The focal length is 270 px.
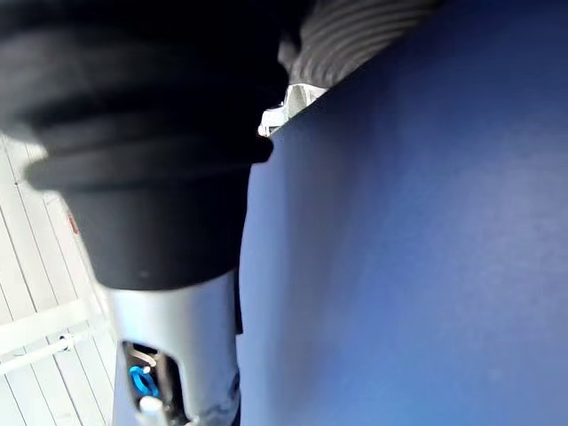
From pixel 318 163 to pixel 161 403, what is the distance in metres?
0.152

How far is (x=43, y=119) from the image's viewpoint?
0.090m

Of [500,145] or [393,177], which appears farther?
[393,177]

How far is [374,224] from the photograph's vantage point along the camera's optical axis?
0.422 feet

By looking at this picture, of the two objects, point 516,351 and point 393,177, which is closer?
point 516,351

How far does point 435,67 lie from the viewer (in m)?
0.101

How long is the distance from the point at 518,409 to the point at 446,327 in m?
0.031

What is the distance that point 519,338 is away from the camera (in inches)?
3.34

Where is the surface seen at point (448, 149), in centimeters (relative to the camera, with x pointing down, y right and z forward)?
(-2.8, 6.4, 9.9)

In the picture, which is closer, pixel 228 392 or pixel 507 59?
pixel 507 59

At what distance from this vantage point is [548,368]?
7.9cm

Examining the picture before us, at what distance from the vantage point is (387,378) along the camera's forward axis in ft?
0.417

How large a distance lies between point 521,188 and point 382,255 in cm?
5.6

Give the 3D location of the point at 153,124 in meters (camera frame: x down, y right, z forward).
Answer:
(-0.035, -0.043, 0.095)

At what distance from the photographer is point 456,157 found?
0.097 metres

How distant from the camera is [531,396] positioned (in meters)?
0.082

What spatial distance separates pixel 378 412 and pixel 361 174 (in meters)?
0.118

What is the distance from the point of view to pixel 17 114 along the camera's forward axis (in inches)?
3.52

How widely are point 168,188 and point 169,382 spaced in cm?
9.7

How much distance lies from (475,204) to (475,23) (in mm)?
62

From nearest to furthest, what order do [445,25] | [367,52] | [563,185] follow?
[563,185] → [445,25] → [367,52]

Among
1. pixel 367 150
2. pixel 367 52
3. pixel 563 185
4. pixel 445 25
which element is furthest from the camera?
pixel 367 52

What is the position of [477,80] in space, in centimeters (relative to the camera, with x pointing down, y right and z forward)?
(-4.9, 6.9, 9.0)
